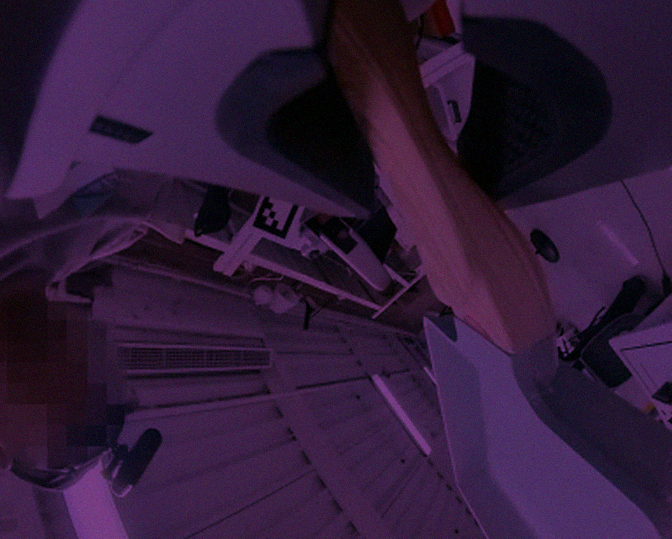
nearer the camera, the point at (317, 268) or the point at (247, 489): The point at (247, 489)
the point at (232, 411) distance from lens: 192 cm
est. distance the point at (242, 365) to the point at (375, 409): 211 cm
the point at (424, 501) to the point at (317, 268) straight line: 293 cm
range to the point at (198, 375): 201 cm
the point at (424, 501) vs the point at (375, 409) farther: The point at (375, 409)
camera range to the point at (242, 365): 208 cm
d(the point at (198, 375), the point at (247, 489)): 96 cm
